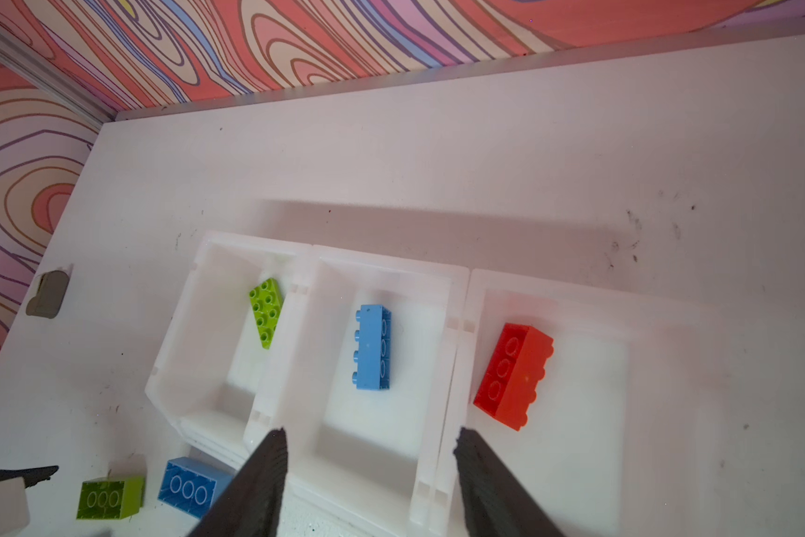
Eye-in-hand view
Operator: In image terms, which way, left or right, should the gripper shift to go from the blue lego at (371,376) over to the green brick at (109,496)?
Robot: left
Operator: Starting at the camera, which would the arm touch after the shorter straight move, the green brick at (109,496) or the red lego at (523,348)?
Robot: the red lego
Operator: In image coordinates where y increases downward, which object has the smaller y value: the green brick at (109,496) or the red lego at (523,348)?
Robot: the red lego
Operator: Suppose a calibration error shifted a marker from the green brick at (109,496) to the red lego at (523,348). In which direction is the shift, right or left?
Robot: right
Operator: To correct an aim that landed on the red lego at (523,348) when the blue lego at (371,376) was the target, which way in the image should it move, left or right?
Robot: left
